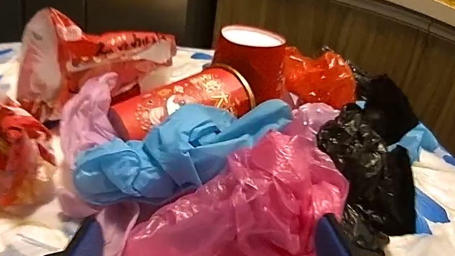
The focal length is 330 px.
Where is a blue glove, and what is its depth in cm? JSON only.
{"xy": [175, 149], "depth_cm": 16.0}
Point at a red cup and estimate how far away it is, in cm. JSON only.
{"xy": [251, 56], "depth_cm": 23.5}
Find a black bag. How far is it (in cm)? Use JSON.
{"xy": [371, 160], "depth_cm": 17.0}
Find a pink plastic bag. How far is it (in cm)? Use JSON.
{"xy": [235, 225], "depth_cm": 13.6}
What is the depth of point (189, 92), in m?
0.210
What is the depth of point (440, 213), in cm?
23.0
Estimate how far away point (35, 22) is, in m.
0.232
